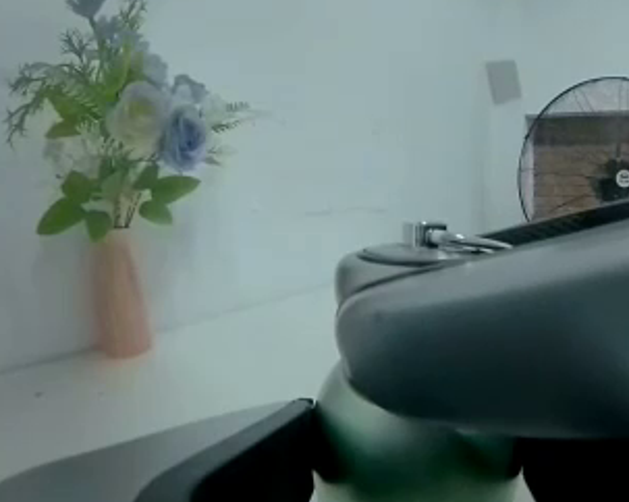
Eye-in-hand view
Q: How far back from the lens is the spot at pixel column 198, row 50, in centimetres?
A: 37.7 centimetres
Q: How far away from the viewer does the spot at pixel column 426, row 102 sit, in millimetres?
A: 808 millimetres
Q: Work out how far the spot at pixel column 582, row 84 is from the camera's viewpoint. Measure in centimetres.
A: 98.1 centimetres
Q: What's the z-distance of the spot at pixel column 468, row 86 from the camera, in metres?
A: 1.038 metres
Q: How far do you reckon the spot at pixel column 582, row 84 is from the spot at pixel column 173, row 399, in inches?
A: 68.5 inches
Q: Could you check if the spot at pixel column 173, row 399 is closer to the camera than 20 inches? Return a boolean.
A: true
